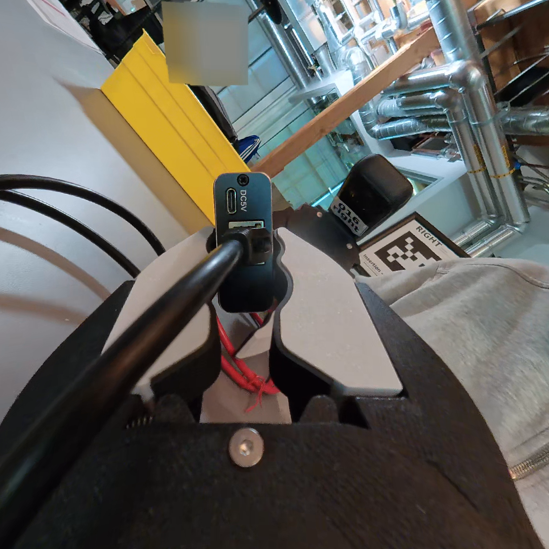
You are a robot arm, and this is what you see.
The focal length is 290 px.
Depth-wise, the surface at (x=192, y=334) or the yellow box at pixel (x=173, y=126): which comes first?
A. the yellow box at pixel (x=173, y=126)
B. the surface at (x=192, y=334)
B.
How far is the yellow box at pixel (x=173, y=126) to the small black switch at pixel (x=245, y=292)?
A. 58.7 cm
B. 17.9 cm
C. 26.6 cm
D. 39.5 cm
D.
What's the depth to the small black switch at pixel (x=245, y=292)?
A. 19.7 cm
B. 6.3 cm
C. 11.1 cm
C.
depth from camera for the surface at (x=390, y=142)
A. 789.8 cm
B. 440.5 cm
B.
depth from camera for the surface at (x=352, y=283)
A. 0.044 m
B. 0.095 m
B.
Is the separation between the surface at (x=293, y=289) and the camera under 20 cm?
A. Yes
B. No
A.
